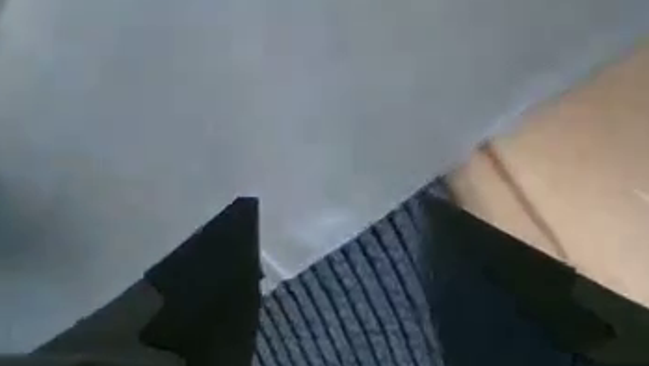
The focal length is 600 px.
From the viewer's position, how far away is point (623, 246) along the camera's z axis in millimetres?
117

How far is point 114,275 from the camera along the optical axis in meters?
0.175

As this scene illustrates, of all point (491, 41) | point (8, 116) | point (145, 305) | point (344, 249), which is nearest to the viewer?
point (145, 305)

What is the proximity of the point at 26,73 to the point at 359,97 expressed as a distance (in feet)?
0.310

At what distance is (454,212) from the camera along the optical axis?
0.099 meters

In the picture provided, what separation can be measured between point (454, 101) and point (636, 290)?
0.050m

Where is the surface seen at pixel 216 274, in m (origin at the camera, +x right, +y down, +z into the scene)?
(-0.013, 0.011, 0.075)

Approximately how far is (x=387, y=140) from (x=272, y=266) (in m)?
0.046

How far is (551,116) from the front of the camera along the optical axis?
112mm

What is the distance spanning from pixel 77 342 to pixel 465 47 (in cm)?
8.2

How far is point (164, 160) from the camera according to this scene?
0.486 feet

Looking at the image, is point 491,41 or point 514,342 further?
point 491,41

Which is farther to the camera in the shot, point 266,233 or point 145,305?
point 266,233

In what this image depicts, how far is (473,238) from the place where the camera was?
89 millimetres

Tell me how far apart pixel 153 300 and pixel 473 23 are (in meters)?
0.074

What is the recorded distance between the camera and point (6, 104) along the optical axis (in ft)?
0.538

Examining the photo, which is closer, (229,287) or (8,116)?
(229,287)

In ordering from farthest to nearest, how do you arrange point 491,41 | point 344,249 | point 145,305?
point 344,249
point 491,41
point 145,305

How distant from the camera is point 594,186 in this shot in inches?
4.50

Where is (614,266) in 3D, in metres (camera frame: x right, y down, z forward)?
(0.055, 0.015, 0.119)

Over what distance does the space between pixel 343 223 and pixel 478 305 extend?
5.5 cm

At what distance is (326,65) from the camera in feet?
0.399

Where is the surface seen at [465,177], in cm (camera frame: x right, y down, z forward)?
(2.8, -0.1, 12.3)
